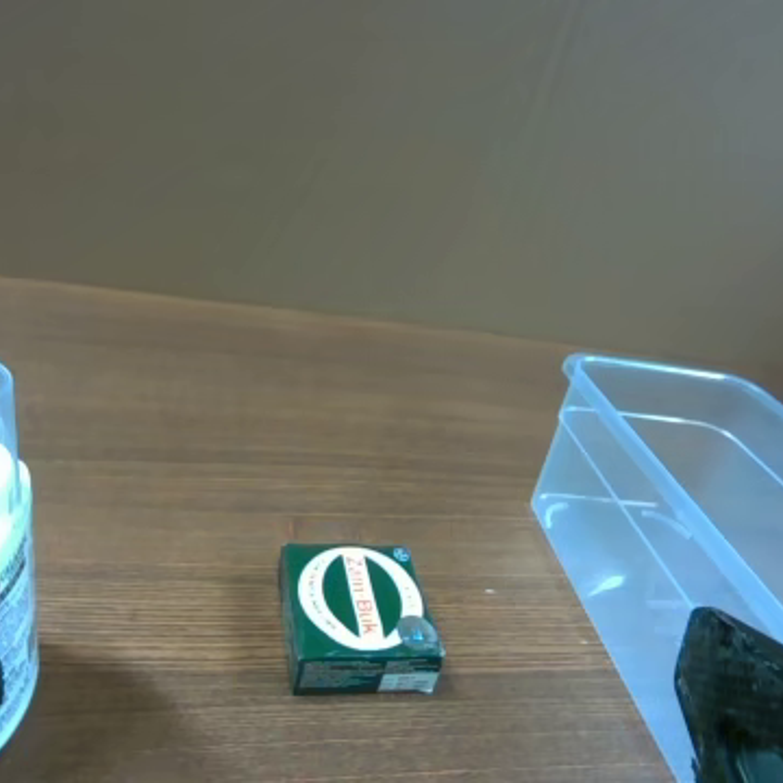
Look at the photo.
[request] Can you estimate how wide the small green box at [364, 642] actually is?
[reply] 6cm
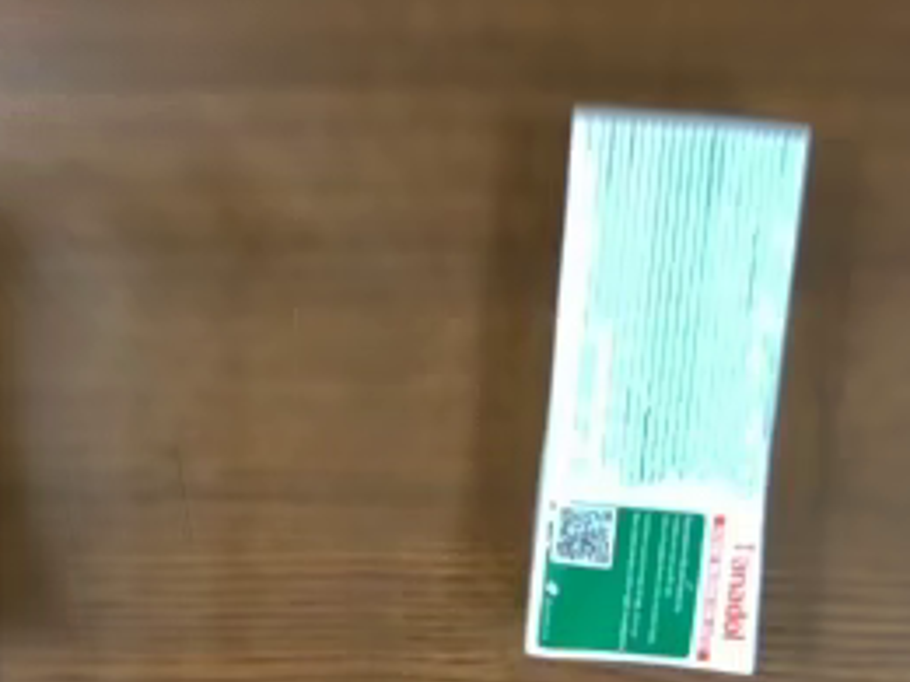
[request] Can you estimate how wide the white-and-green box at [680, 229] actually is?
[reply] 5cm
